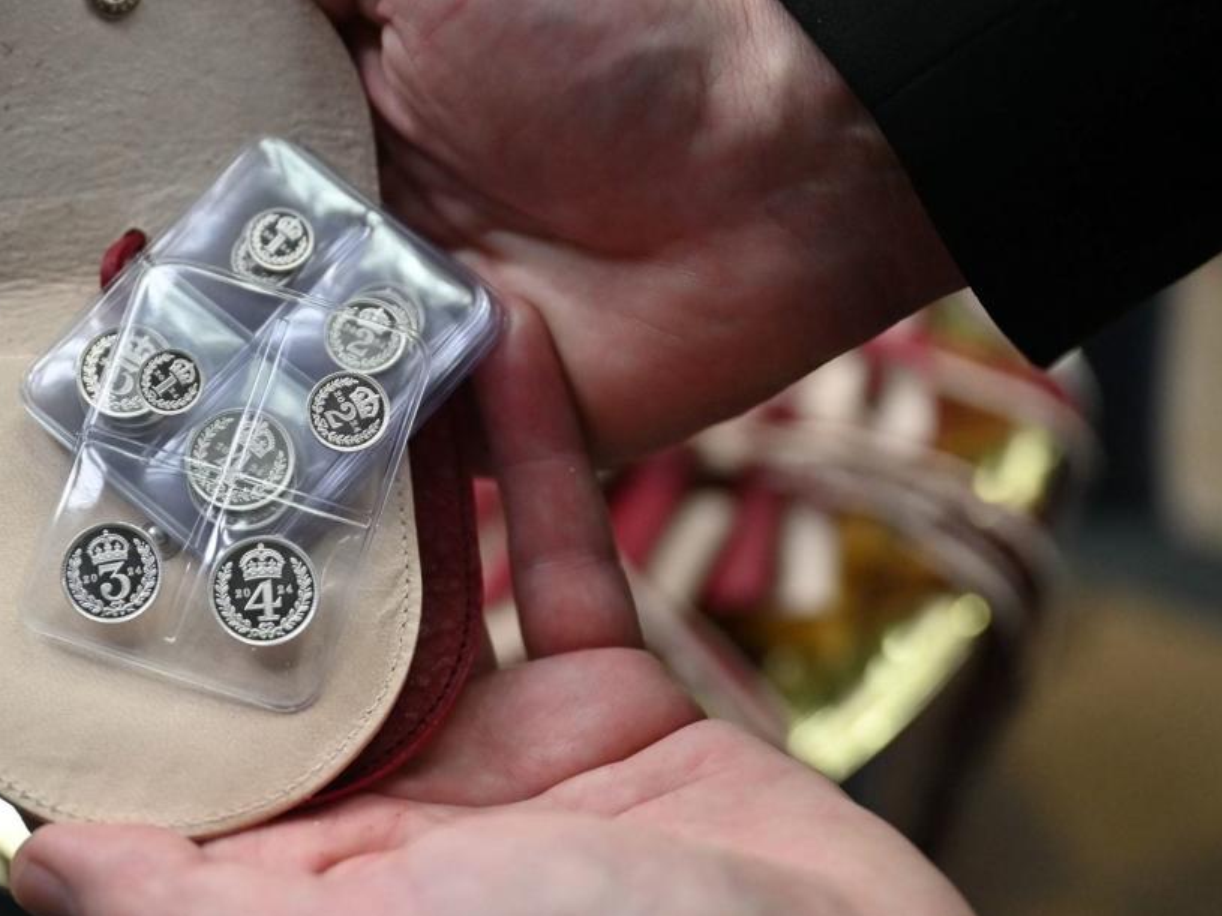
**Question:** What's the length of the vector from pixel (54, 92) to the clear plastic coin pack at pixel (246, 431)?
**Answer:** 6.9cm

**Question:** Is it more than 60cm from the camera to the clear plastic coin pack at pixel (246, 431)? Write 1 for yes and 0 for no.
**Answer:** 0

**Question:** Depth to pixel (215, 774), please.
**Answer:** 38.4cm

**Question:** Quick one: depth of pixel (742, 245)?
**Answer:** 43.7cm

